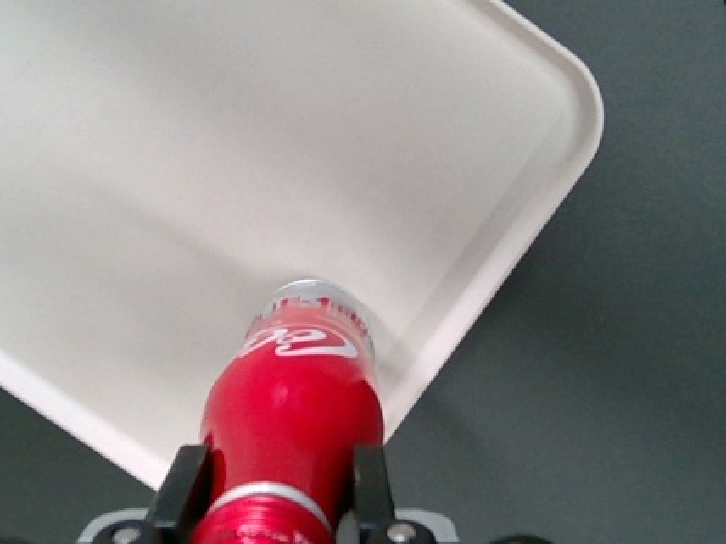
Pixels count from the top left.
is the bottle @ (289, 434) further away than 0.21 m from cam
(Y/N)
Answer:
N
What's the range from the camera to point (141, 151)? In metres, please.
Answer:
about 0.287 m
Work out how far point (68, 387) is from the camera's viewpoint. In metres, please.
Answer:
about 0.295 m
